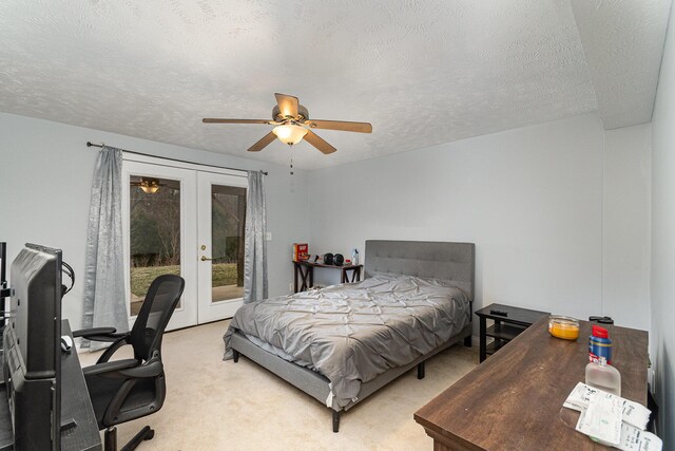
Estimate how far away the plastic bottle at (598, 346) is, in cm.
121.9
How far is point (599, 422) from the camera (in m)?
0.85
